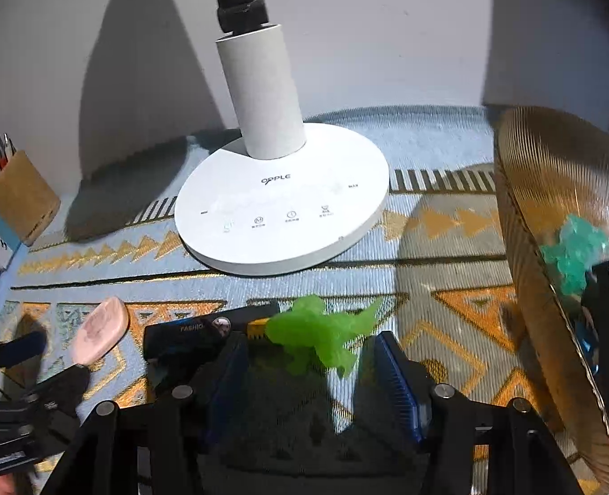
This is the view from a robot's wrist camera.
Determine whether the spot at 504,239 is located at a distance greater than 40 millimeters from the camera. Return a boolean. true
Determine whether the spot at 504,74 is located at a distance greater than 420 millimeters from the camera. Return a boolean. false
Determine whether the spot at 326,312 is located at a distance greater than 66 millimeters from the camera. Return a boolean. true
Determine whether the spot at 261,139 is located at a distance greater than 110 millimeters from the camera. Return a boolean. true
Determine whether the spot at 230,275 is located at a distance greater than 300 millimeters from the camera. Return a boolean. false
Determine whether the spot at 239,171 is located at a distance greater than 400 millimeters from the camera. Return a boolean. false
